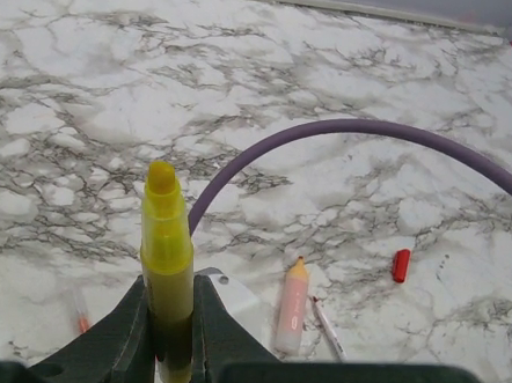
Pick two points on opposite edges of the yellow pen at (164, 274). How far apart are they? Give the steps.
Real span ≈ 1.0 cm
Opposite edges: (144, 274), (192, 274)
Span in the image = 192 − 144 = 48 px
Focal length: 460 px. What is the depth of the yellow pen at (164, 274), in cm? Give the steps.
Distance from the camera = focal length × real span / span in the image = 460 × 1.0 / 48 = 9.6 cm
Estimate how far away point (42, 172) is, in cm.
44.8
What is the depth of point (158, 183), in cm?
7.6
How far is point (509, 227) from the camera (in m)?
0.597
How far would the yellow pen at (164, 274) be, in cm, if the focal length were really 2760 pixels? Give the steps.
Distance from the camera = focal length × real span / span in the image = 2760 × 1.0 / 48 = 57.5 cm
